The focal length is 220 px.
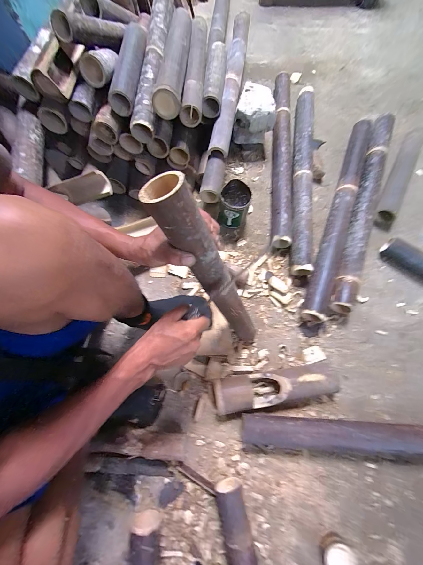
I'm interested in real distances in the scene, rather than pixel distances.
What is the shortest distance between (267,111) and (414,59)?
0.945 metres

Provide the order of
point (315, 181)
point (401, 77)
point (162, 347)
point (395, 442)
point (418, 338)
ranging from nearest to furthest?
point (162, 347)
point (395, 442)
point (418, 338)
point (315, 181)
point (401, 77)

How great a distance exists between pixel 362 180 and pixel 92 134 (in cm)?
84.3

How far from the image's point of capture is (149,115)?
583mm

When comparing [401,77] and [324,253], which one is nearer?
[324,253]

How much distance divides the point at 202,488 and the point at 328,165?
3.571ft

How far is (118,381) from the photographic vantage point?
1.053 feet

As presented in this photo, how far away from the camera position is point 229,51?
33.13 inches

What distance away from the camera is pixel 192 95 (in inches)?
25.10

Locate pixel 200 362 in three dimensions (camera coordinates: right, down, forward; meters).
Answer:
(-0.032, 0.223, 0.613)

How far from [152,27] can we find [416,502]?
4.778ft

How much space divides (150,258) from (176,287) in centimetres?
34.4

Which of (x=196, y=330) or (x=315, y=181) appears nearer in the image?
(x=196, y=330)

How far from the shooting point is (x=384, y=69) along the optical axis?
1.043 meters

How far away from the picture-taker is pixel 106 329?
642 mm

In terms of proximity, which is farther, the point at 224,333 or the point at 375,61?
the point at 375,61

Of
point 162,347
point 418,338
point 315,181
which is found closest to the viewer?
point 162,347

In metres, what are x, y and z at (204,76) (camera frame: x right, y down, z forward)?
(-0.023, -0.660, 0.708)

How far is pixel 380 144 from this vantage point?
777 mm

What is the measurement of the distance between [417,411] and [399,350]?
15.1 centimetres

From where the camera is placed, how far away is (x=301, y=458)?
0.536m

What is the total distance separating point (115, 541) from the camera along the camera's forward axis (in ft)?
1.578

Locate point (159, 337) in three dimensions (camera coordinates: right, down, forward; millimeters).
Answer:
(-82, 86, 347)
